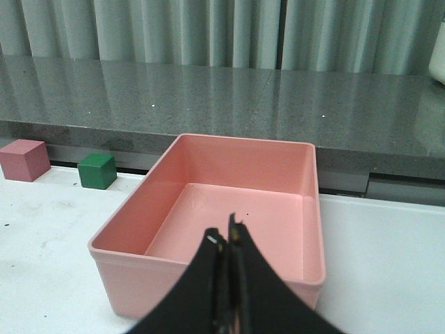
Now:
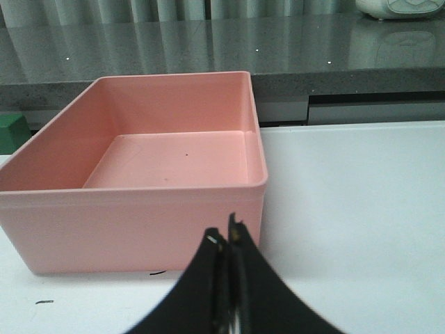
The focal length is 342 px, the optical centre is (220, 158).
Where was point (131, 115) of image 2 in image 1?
[201, 168]
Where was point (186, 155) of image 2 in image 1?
[247, 214]
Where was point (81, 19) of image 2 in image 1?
[163, 58]
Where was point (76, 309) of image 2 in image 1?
out of view
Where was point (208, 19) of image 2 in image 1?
[278, 68]
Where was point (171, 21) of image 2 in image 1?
[243, 68]
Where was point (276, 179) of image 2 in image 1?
[329, 254]
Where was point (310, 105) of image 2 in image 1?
[370, 179]
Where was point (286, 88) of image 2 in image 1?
[348, 162]
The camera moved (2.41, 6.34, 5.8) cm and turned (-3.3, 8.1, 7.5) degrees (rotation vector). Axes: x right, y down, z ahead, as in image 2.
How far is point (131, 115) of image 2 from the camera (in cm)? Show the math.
Match in image 1: (201, 168)
Lens distortion: small
Corrected for the turn = (201, 168) rotated by (3.3, -8.1, -7.5) degrees = (152, 154)
Parallax in y = 154 − 115 = 39 px
Pixels from centre = 154 − 158 = -4 px
Depth = (focal length × move down − pixels from centre × move ahead) / parallax = (342 × 6.34 − (-4) × 5.8) / 39 = (2168.28 − (-23.2)) / 39 = 2191.48 / 39 = 56.2 cm
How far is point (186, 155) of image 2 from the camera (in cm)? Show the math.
Match in image 1: (247, 214)
Lens distortion: small
Corrected for the turn = (247, 214) rotated by (3.3, -8.1, -7.5) degrees = (204, 193)
Parallax in y = 193 − 155 = 38 px
Pixels from centre = 193 − 158 = 35 px
Depth = (focal length × move down − pixels from centre × move ahead) / parallax = (342 × 6.34 − 35 × 5.8) / 38 = (2168.28 − 203) / 38 = 1965.28 / 38 = 51.7 cm
